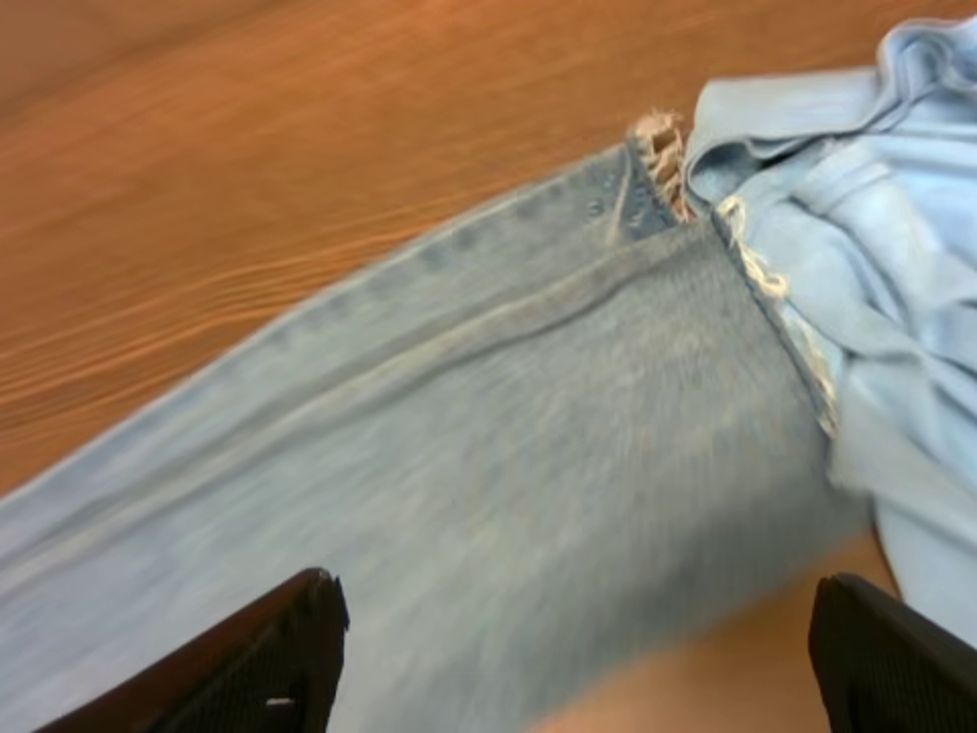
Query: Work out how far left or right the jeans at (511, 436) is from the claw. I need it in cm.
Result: left by 2.5cm
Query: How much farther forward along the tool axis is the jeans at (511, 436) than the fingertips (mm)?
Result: roughly 144mm
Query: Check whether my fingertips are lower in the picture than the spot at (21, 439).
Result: yes
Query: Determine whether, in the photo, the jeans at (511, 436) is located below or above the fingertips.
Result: above
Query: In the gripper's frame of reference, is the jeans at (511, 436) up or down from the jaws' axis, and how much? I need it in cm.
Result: down by 5.8cm
